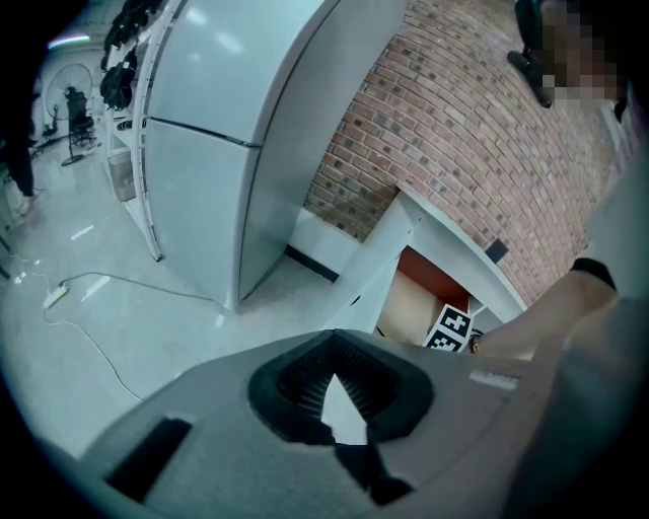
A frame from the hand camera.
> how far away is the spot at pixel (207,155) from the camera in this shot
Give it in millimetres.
228 mm
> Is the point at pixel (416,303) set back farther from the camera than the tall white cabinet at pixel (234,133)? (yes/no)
Yes
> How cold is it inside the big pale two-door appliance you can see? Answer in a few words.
Can't tell from a photo.
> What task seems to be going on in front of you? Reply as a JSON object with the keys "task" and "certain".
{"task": "a person is reaching toward an open compartment in white furniture by the brick wall", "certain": false}
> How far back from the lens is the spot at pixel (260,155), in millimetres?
264 mm
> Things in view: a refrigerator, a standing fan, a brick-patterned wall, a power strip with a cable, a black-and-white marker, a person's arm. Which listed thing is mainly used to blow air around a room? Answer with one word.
Fan
